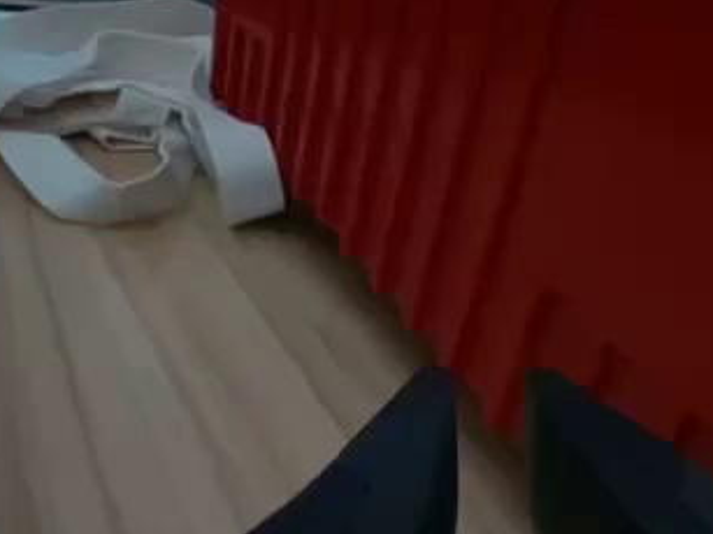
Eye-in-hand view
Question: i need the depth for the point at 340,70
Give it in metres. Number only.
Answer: 0.347

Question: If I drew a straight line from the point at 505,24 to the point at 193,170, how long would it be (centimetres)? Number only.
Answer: 28.8

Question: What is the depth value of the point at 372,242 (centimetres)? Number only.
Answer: 34.9

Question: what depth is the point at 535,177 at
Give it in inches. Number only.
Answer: 9.6

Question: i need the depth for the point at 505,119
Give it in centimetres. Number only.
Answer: 25.3

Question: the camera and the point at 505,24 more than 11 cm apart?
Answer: Yes.

